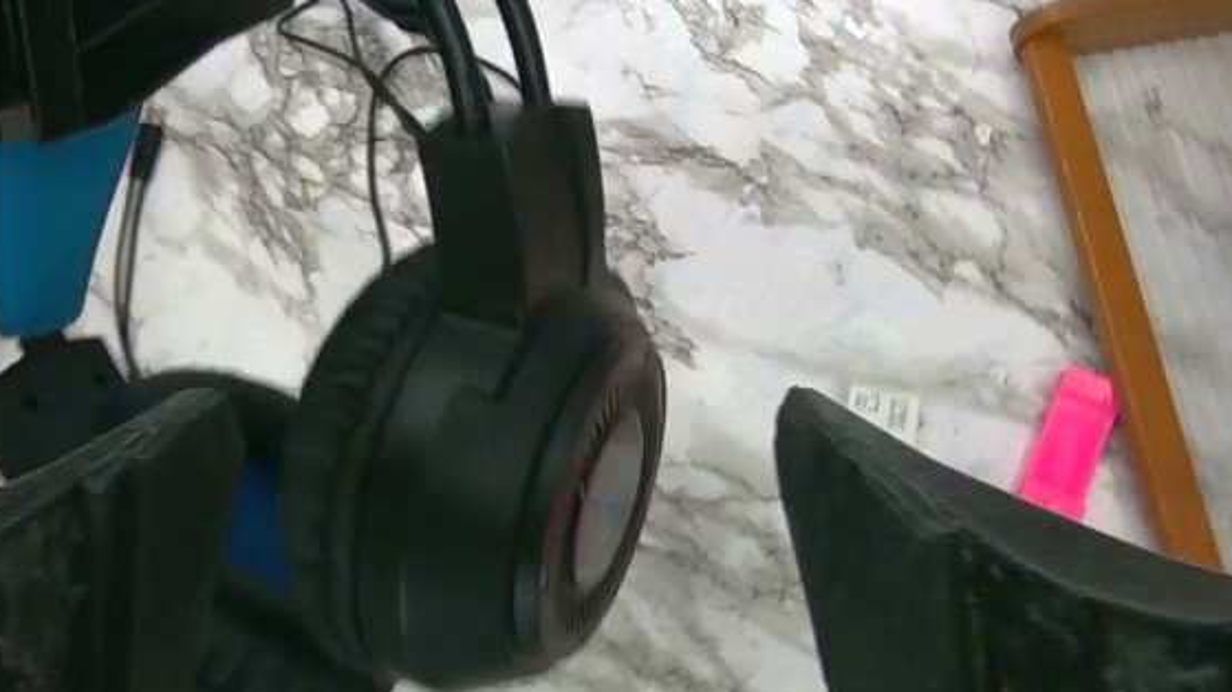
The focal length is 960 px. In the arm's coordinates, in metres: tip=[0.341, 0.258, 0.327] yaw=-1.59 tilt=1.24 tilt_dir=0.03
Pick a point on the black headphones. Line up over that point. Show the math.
Black headphones: pixel (450, 470)
Spot straight below the gripper: (531, 442)
Offset right in the picture ≈ -0.015 m
Offset up in the picture ≈ -0.004 m
Picture right, in the arm's axes = (cos(yaw), sin(yaw)) = (cos(-1.59), sin(-1.59)) = (-0.019, -1.000)
Picture up, in the arm's axes = (-sin(yaw), cos(yaw)) = (1.000, -0.019)
Move = offset right * picture right + offset up * picture up = -0.015 * (-0.019, -1.000) + (-0.004) * (1.000, -0.019) = (-0.004, 0.015) m
Target = tip + move = (0.341, 0.258) + (-0.004, 0.015) = (0.337, 0.273) m
Length of the move = sqrt((-0.004)^2 + 0.015^2) = 0.016 m
Lined up before the move (within 0.02 m)? 0.016 < 0.02, so yes
